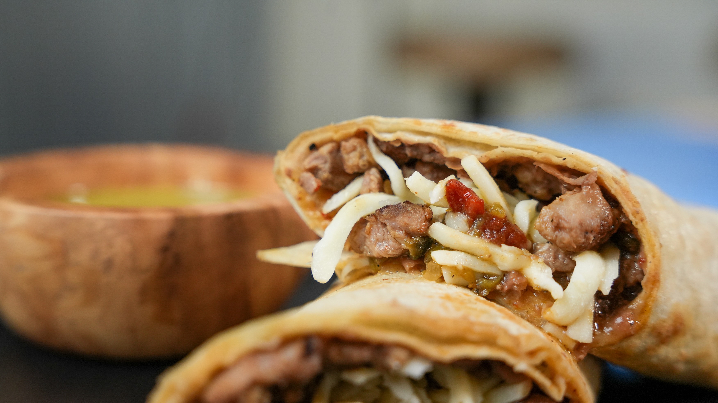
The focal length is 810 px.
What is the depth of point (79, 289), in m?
0.200
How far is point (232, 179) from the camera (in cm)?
27.3
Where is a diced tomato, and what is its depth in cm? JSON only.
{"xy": [502, 231], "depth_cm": 17.2}
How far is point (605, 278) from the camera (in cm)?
16.8
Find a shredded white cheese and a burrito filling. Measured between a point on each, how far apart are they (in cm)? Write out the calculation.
Shredded white cheese: at (499, 257), depth: about 16.9 cm
Burrito filling: at (479, 231), depth: about 17.4 cm
Offset in the image plane: about 0.6 cm
Depth offset = 17.4 - 16.9 = 0.5 cm
Total distance = sqrt(offset in the image plane^2 + depth offset^2) = sqrt(0.6^2 + 0.5^2) = 0.8 cm
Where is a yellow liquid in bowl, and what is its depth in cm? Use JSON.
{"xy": [153, 196], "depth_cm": 25.6}
